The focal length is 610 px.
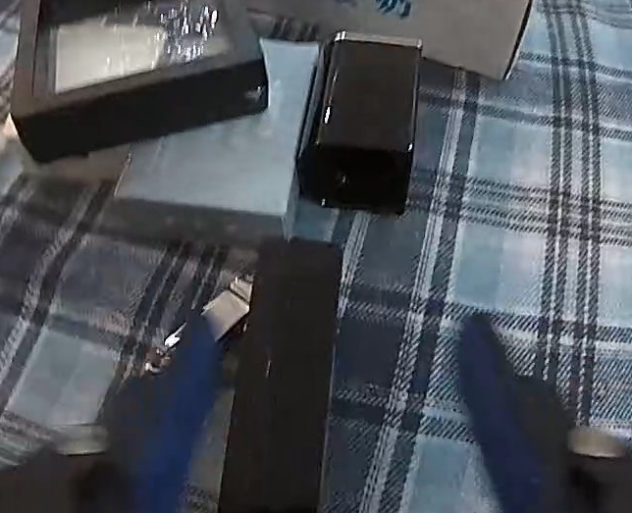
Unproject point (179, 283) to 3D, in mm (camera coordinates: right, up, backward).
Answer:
(-37, -8, -162)

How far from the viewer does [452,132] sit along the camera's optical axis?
0.185 m

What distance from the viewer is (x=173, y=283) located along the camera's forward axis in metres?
0.162

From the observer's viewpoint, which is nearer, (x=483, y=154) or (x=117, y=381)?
(x=117, y=381)

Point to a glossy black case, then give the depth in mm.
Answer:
[361, 120], 151 mm

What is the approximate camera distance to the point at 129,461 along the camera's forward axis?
3.07 inches

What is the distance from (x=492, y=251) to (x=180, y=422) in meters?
0.106

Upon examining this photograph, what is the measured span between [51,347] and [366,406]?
0.085 meters

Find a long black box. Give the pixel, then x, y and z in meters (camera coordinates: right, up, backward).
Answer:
[280, 399], at (-0.007, -0.027, -0.113)

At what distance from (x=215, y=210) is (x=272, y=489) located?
0.074 metres

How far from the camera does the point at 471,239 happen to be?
167mm

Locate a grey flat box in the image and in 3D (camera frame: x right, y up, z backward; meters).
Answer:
(216, 164), at (-0.026, 0.024, -0.157)

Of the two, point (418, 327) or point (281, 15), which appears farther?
point (281, 15)

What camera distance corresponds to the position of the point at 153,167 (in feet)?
0.514

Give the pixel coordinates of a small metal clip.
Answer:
(221, 316)

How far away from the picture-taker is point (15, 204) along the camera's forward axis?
17.5 cm

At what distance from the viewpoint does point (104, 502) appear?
0.072m

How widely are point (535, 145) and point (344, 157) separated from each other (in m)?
0.071

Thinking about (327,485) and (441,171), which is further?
(441,171)

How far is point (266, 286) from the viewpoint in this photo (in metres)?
0.124

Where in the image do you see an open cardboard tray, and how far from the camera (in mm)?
(489,7), 170 mm

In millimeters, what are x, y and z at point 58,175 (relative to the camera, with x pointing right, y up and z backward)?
(-82, 24, -178)
